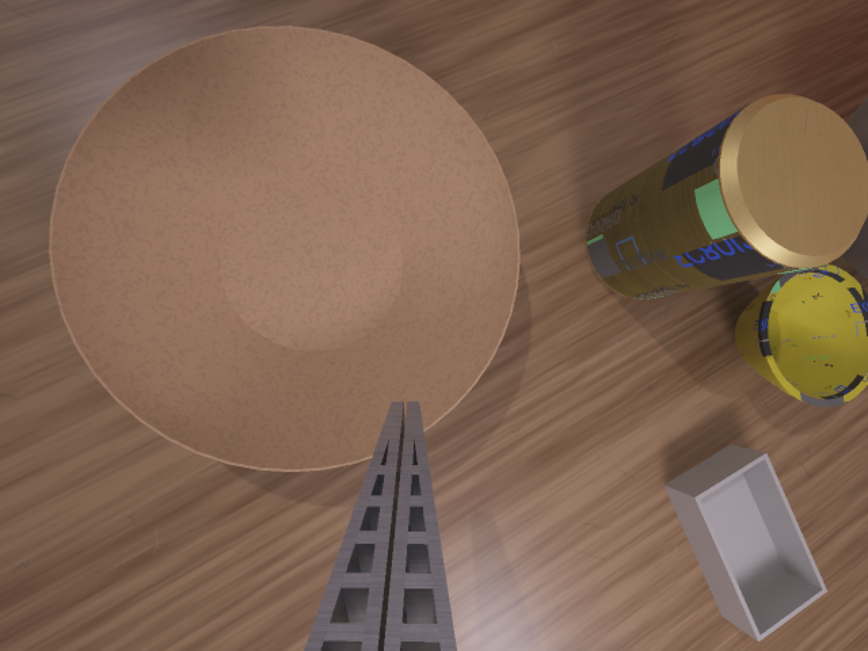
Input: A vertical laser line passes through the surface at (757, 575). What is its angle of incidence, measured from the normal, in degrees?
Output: 0°.
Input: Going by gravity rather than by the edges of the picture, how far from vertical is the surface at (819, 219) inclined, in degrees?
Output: 90°.
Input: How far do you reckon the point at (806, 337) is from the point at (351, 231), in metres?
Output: 0.31 meters.
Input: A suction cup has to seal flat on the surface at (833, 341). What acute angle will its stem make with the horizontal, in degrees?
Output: 29°.
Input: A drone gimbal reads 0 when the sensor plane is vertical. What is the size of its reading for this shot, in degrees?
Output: 79°.
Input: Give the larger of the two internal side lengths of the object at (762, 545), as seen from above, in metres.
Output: 0.09 meters.
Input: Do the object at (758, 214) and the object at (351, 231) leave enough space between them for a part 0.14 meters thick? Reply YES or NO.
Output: NO.
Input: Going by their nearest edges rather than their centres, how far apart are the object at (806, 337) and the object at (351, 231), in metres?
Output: 0.16 meters.
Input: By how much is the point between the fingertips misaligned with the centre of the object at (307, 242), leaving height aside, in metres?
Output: 0.08 meters.
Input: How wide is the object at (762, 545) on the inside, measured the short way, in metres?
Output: 0.05 meters.
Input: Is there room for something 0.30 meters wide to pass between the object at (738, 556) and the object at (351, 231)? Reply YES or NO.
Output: NO.
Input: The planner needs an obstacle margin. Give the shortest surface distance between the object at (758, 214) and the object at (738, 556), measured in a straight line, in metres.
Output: 0.11 meters.
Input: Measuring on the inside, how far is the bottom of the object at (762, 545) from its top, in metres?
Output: 0.02 meters.
